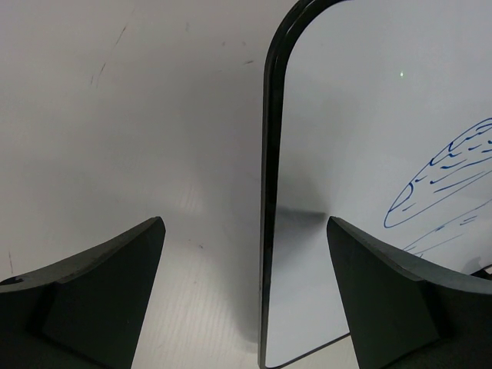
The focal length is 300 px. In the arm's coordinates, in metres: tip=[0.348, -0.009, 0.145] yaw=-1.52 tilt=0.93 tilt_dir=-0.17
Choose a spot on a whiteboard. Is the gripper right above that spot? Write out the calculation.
Whiteboard: pixel (387, 122)
Spot straight below the gripper: (205, 210)
Gap right in the picture ≈ 0.054 m
Gap up in the picture ≈ 0.045 m
Picture right, in the arm's axes = (cos(yaw), sin(yaw)) = (cos(-1.52), sin(-1.52)) = (0.051, -0.999)
Picture up, in the arm's axes = (-sin(yaw), cos(yaw)) = (0.999, 0.051)
Move = gap right × picture right + gap up × picture up = 0.054 × (0.051, -0.999) + 0.045 × (0.999, 0.051) = (0.048, -0.052) m
Goal = tip + move = (0.348, -0.009) + (0.048, -0.052) = (0.396, -0.061) m
Length of the move = √(0.048² + (-0.052)²) = 0.071 m
Lined up (within 0.02 m)? 0.071 ≥ 0.02, so no
